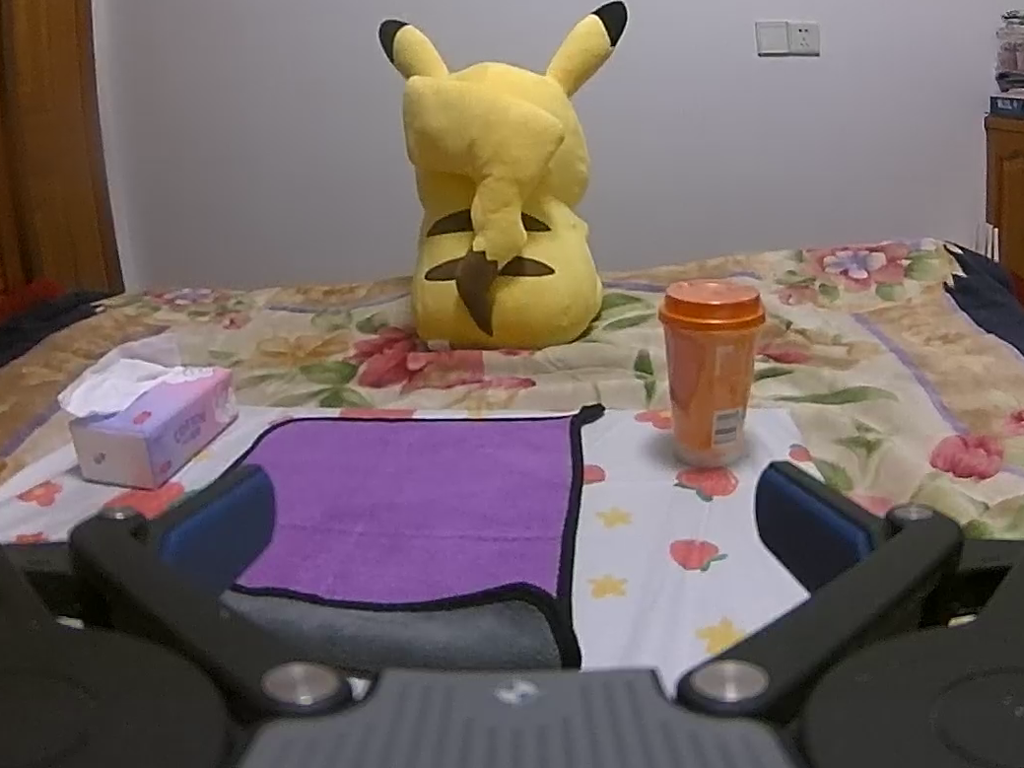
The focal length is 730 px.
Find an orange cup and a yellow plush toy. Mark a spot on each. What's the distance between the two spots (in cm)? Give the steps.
Orange cup: pixel (715, 320), depth ≈ 51.4 cm
Yellow plush toy: pixel (496, 147), depth ≈ 82.1 cm
Difference across the image ≈ 25.3 cm
Depth difference = 82.1 - 51.4 = 30.7 cm
Total distance = √(difference across the image² + depth difference²) = √(25.3² + 30.7²) = 39.8 cm
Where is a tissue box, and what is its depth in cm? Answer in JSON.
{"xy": [140, 445], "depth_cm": 53.2}
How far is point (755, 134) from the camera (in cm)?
179.1
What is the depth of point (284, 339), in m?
1.015
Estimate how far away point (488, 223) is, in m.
0.833
